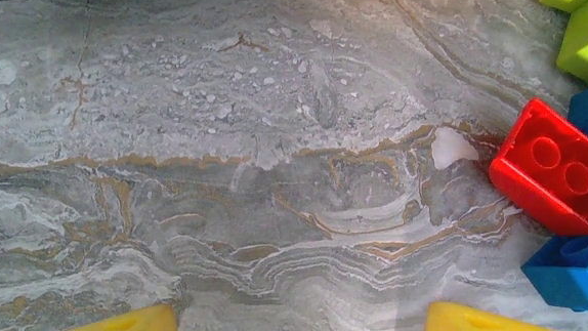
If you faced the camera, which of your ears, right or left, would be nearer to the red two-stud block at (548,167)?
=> left
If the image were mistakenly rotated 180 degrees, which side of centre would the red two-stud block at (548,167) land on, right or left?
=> left
